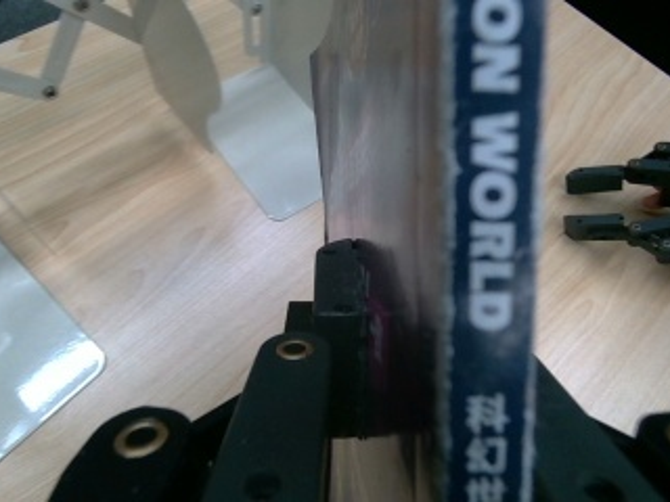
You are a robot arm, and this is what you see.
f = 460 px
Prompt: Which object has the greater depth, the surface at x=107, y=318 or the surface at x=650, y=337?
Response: The farther one is the surface at x=650, y=337.

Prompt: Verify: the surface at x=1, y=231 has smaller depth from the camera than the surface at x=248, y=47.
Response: Yes

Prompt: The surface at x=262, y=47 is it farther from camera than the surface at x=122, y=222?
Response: Yes

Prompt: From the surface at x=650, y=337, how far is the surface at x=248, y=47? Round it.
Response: The distance is about 38 cm.

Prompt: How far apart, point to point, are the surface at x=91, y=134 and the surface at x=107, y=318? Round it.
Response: I'd say 15 cm.

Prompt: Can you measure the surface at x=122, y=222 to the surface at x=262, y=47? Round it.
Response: approx 18 cm

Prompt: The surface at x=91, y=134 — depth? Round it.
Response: It's 34 cm away.

